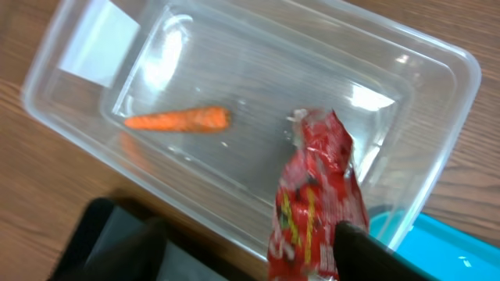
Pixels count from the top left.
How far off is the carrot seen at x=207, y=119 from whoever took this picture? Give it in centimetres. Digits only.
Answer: 26.8
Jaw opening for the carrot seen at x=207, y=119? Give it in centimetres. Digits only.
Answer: 2.2
